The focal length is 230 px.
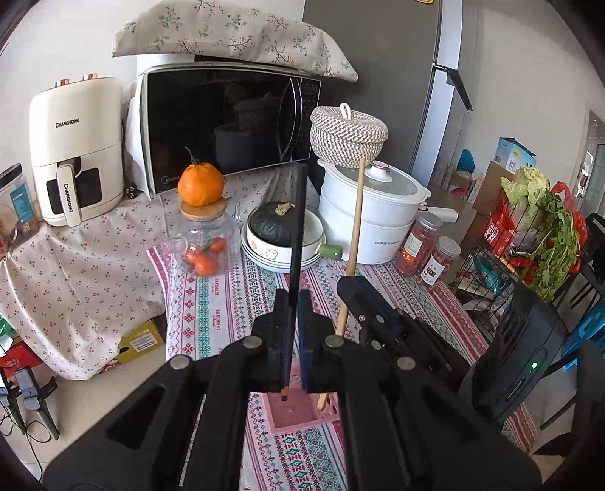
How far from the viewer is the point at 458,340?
33.7 cm

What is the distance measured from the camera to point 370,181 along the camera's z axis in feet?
1.405

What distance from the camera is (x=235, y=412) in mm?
48

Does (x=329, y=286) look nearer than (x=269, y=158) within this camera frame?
Yes

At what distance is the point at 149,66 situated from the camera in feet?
0.874

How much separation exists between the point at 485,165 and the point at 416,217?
99.22 inches

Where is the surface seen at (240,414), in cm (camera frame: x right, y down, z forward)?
(-1.4, 4.8, 4.9)

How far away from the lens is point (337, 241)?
0.476m

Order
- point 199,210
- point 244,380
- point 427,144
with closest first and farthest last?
point 244,380 < point 199,210 < point 427,144

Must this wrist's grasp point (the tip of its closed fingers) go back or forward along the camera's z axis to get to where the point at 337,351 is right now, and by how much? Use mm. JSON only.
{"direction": "back", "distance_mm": 57}

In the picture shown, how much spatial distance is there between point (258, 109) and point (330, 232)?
12.49 inches

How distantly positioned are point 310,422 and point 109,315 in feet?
1.754

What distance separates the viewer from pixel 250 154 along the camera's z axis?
52.2 cm

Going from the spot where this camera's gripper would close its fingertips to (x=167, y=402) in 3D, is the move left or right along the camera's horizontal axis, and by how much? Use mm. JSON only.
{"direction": "left", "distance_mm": 36}

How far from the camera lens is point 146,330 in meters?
0.483

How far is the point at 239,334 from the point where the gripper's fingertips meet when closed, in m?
0.238

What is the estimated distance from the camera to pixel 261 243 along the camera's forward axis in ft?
1.305

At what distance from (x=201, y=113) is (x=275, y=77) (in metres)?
0.190

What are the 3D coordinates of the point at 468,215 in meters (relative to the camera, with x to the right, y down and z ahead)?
(1.730, -0.223, 1.792)

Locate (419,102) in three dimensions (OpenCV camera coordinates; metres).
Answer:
(0.360, -0.381, 0.501)

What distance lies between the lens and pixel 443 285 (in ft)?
1.514

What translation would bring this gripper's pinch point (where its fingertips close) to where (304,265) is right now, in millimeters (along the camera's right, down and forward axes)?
(22, 15, 291)

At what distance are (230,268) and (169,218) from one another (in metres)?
0.197

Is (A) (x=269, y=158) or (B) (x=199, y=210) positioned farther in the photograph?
(A) (x=269, y=158)

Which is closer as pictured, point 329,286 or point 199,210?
point 199,210

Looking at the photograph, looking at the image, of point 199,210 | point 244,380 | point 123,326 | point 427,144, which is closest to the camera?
point 244,380

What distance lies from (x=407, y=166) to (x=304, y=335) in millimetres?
676
